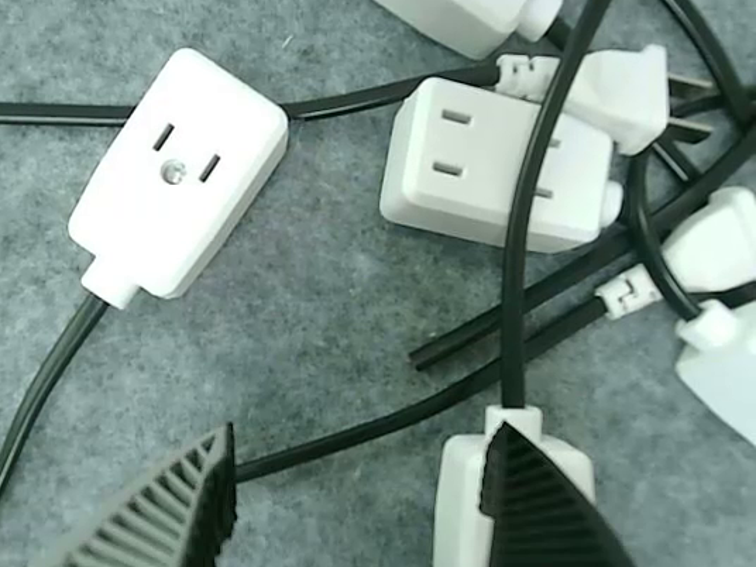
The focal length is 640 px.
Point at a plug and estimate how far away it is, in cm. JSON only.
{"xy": [202, 141], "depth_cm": 11.7}
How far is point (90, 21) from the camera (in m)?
0.125
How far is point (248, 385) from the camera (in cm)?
13.2
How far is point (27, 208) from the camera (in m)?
0.127
